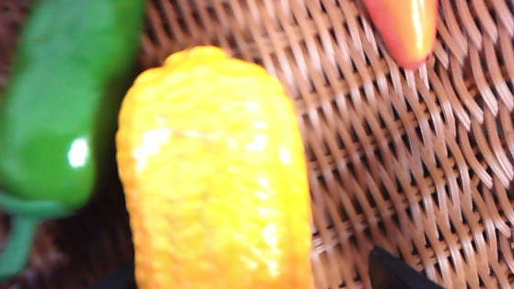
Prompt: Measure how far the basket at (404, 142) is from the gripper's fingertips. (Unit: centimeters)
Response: 6.4 cm

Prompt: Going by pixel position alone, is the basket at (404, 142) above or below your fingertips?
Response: above

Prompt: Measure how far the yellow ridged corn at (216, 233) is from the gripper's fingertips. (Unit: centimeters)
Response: 3.5 cm

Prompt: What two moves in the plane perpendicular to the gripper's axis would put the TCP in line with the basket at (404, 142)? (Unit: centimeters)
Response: right by 4.8 cm, then up by 2.6 cm

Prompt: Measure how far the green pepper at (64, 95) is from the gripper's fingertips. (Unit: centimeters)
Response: 7.2 cm

